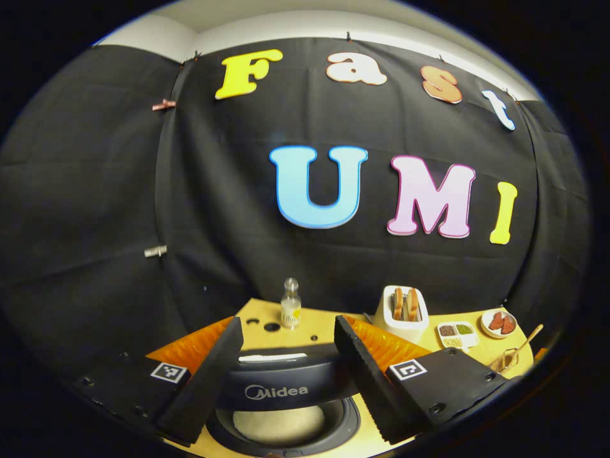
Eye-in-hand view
The spot at pixel <133, 207> has a depth from the camera of 571 mm.
The spot at pixel <297, 183> lies at roughly 678 mm from the camera.
The picture puts the spot at pixel <355, 249> at a depth of 690 mm.
Relative to the camera, the spot at pixel <334, 149> sits at a depth of 647 mm.
The spot at pixel <213, 114> lies at roughly 672 mm from the camera.
Measured point to point, the spot at pixel <297, 183> and the spot at pixel <350, 150> are 230 mm apart.
The distance from the camera to the spot at pixel <350, 150> is 641 mm.
Looking through the camera, the spot at pixel <352, 122> is about 623 mm away.
